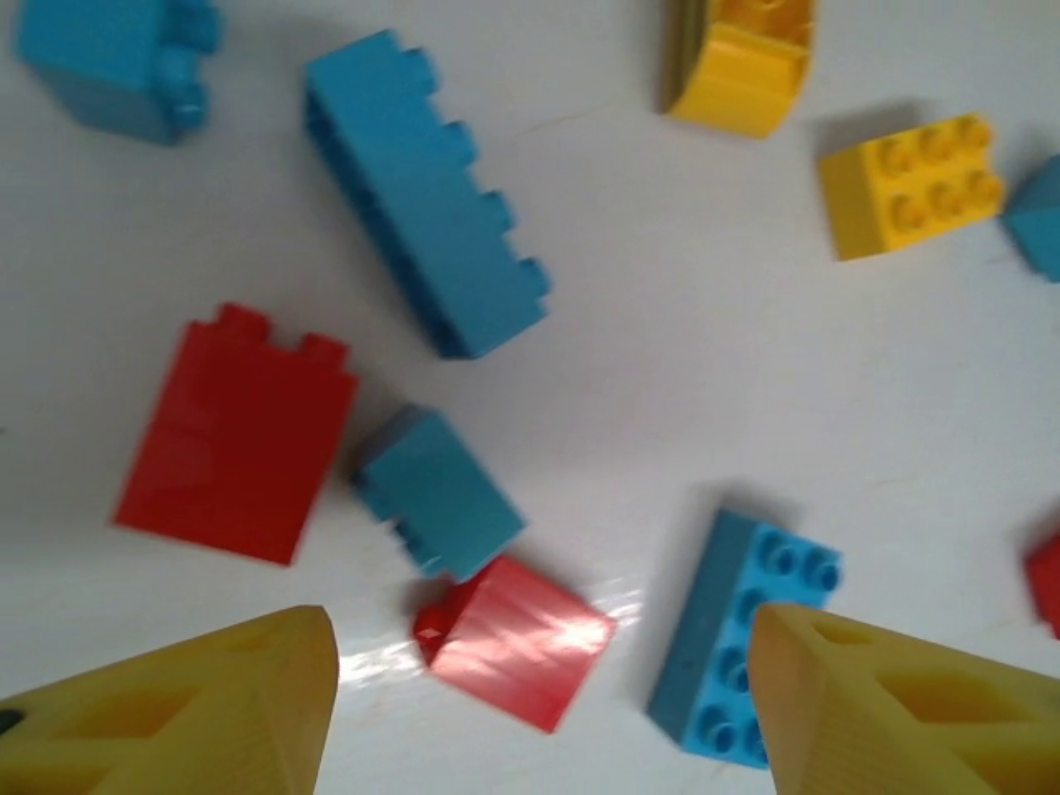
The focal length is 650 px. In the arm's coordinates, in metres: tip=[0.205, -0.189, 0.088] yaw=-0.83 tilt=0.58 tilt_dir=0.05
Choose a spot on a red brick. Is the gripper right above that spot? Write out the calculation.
Red brick: at (514, 638)
Where the gripper would land: (462, 566)
Error right in the picture ≈ 0.017 m
Error up in the picture ≈ -0.023 m
Picture right, in the arm's axes = (cos(yaw), sin(yaw)) = (cos(-0.83), sin(-0.83)) = (0.675, -0.738)
Picture up, in the arm's axes = (-sin(yaw), cos(yaw)) = (0.738, 0.675)
Move = error right × picture right + error up × picture up = 0.017 × (0.675, -0.738) + (-0.023) × (0.738, 0.675) = (-0.005, -0.028) m
New position = tip + move = (0.205, -0.189) + (-0.005, -0.028) = (0.200, -0.217) m
Distance to move = √((-0.005)² + (-0.028)²) = 0.028 m
Lined up (within 0.02 m)? 0.028 ≥ 0.02, so no
